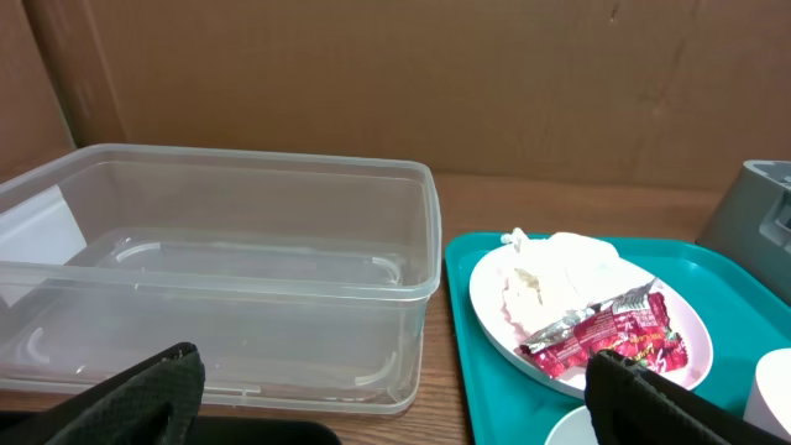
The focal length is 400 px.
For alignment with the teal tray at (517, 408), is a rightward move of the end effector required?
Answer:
yep
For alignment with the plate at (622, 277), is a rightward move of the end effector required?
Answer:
yep
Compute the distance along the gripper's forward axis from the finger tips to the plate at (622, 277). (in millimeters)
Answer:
roughly 245mm
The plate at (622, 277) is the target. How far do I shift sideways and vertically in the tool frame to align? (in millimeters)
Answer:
212mm right and 138mm down
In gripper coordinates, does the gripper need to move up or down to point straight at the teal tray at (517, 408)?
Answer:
down
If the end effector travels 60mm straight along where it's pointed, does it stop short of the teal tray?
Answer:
yep
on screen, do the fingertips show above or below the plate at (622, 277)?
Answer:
below
